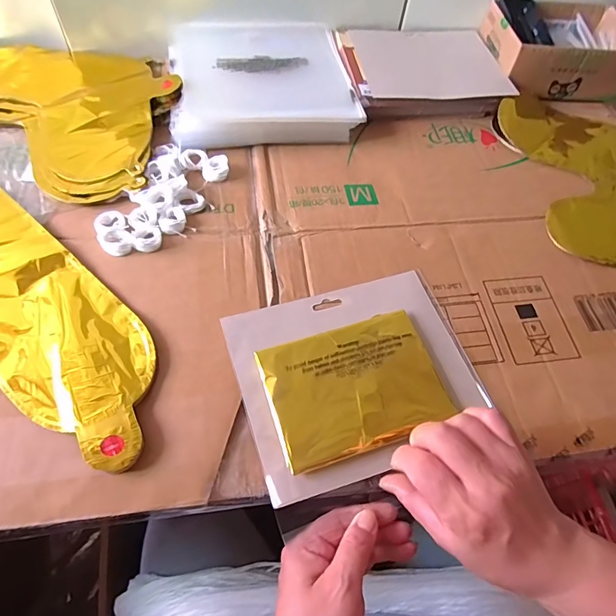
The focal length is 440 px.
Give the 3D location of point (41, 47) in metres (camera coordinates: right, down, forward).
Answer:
(-0.369, -0.362, 0.607)

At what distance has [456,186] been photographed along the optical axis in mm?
508

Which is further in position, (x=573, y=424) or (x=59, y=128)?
(x=59, y=128)

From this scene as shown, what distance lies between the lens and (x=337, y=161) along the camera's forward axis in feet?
1.70

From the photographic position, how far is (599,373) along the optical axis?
39.7 centimetres

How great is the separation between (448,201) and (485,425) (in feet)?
0.94

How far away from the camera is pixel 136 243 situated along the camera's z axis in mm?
417

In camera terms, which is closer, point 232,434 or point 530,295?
point 232,434

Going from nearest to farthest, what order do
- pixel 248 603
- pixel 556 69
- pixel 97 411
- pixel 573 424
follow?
pixel 97 411
pixel 573 424
pixel 248 603
pixel 556 69

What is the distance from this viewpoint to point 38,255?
0.40 meters

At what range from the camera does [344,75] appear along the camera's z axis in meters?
0.56

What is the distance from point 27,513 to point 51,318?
153 millimetres

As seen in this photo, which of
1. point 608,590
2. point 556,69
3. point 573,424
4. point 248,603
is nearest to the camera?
point 608,590

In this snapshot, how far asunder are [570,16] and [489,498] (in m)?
0.72

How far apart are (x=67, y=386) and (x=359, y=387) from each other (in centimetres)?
23.1

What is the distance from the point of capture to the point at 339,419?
34.1 cm

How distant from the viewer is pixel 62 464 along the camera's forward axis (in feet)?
1.05

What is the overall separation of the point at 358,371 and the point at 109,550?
56.8cm

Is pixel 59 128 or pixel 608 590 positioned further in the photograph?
pixel 59 128

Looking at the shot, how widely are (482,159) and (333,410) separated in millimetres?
378

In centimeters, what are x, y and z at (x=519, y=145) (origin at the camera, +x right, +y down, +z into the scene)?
(26.6, -20.4, 55.0)

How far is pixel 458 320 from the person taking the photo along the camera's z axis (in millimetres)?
413

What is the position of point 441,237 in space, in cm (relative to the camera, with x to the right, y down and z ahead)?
(14.1, -7.4, 46.1)
